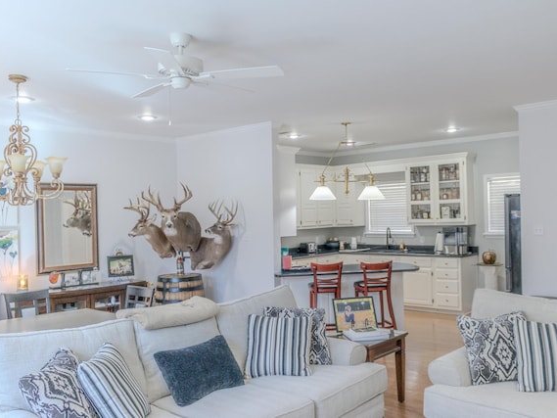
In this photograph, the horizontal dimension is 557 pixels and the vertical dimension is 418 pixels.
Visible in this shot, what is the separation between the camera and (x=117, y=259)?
242 inches

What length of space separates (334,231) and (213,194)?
3.30m

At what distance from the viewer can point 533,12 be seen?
107 inches

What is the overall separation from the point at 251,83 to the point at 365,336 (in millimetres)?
2166

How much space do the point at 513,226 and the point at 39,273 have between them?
6.00 metres

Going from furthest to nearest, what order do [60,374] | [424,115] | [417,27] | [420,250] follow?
[420,250] > [424,115] > [417,27] > [60,374]

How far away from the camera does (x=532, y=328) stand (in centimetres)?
297

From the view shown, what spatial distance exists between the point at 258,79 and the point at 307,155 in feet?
15.7

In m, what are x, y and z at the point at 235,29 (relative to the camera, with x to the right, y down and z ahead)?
(-0.25, -1.04, 2.93)

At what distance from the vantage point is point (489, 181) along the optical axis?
733 centimetres

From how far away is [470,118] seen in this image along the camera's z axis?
19.3 feet

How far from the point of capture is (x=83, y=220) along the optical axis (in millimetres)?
6035

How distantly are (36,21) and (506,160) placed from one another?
20.8 feet

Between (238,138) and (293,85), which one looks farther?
(238,138)

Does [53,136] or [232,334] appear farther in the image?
[53,136]

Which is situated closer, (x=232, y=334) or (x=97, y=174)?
(x=232, y=334)

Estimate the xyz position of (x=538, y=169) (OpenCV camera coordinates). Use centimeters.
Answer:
(264, -40, 505)

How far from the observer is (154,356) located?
2.84 m

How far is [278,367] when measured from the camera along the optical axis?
10.6ft

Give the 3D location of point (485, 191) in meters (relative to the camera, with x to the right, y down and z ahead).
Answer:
(3.05, -0.26, 7.37)

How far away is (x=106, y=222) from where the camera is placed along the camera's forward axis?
621cm

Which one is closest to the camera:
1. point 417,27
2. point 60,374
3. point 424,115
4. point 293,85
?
point 60,374

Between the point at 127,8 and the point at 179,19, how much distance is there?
0.90 ft
